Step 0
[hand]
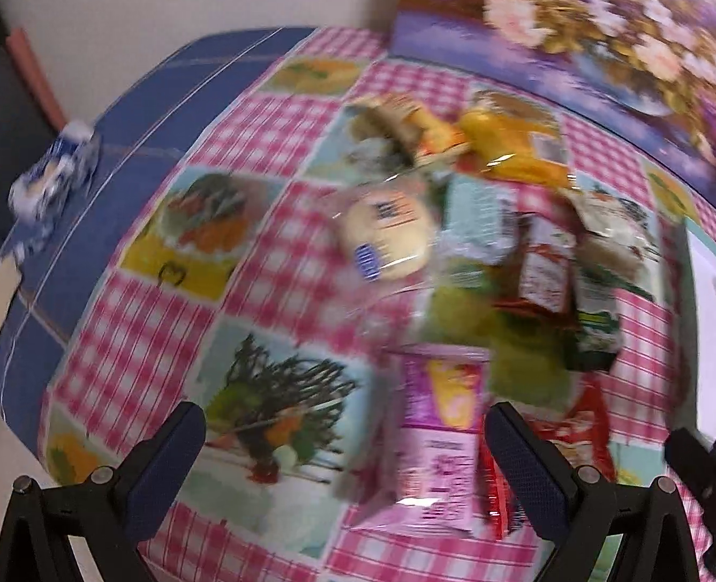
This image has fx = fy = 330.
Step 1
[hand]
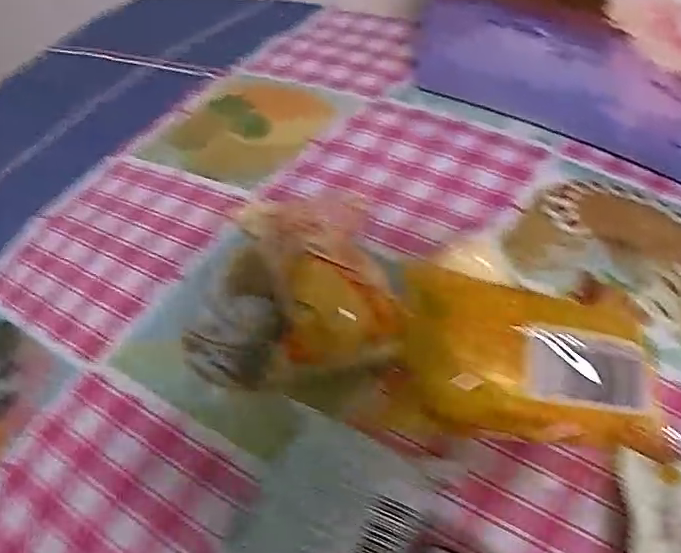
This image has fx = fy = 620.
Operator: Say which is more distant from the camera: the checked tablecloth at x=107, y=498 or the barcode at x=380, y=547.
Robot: checked tablecloth
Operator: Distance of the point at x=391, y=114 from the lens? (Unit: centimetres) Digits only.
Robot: 38.3
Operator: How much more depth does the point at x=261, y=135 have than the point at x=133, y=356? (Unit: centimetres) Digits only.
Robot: 11.2
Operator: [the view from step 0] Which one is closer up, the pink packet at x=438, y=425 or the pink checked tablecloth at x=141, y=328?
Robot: pink packet
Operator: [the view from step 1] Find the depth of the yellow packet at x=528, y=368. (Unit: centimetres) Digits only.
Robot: 18.7
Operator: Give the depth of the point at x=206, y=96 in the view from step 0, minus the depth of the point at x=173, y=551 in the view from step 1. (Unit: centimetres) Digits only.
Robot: 13.3
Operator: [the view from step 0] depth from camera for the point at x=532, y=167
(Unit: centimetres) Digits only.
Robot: 22.1
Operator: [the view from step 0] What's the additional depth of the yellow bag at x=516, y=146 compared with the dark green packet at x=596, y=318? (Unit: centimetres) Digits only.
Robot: 4.0
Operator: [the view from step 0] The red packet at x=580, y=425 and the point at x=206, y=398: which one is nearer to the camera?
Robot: red packet at x=580, y=425
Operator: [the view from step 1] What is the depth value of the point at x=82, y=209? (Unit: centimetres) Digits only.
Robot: 35.9
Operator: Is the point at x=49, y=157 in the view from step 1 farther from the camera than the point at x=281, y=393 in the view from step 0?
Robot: Yes.
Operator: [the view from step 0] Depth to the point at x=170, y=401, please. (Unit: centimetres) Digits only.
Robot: 17.7
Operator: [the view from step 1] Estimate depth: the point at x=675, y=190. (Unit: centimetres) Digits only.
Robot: 31.3
